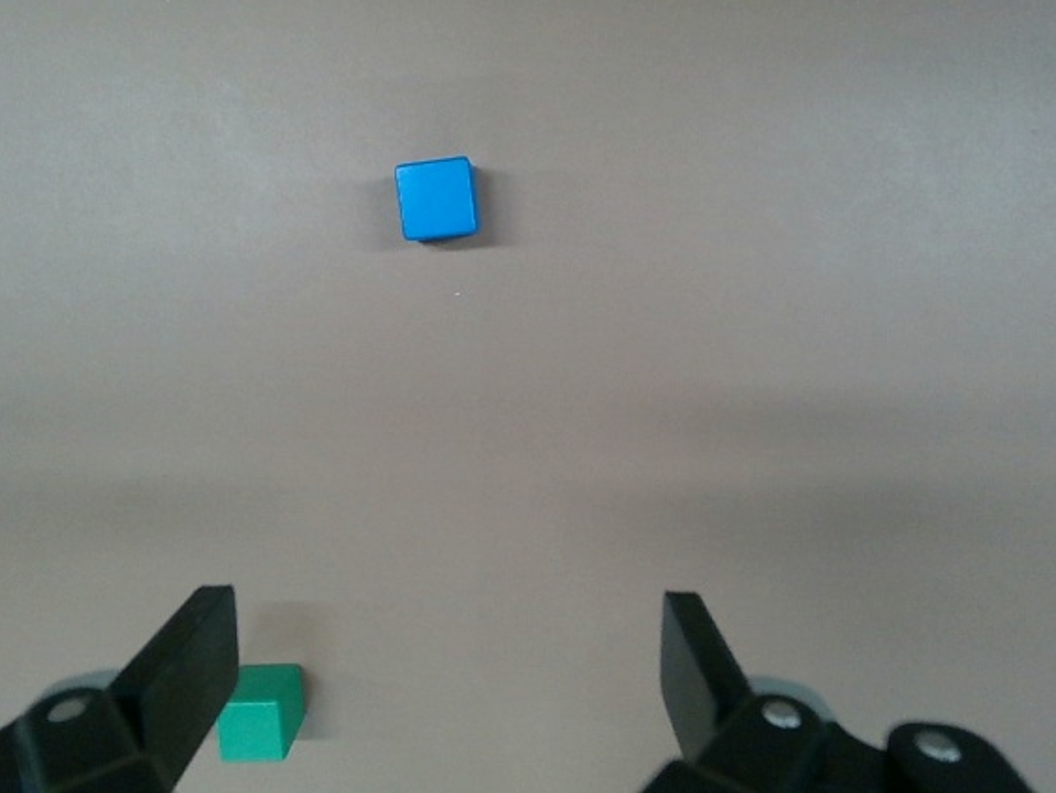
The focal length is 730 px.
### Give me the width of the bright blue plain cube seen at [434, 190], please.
5 cm.

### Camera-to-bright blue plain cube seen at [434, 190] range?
48 cm.

